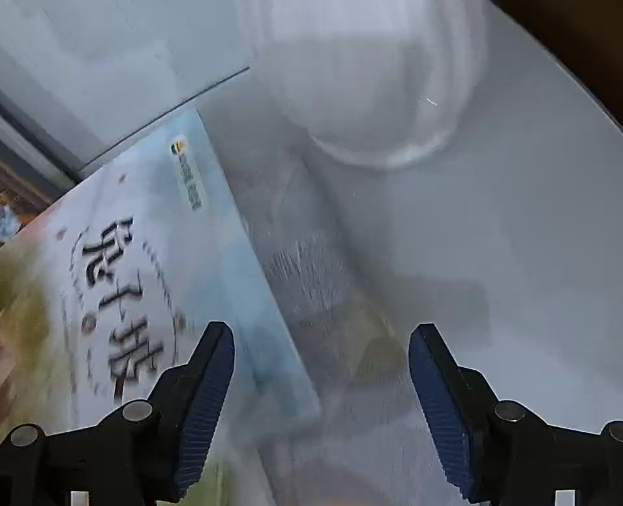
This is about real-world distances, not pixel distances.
Operator: Pixel (381, 287) is how far from pixel (38, 334)?
Robot: 17.3 centimetres
Operator: What distance is pixel (279, 138) from the camera at?
Robot: 20.2 centimetres
Operator: What's the camera depth reading for pixel (6, 156)?
Robot: 17.2 centimetres
Operator: How do pixel (112, 128) and pixel (381, 287) compare, which is closer to the camera?
Robot: Pixel (381, 287)
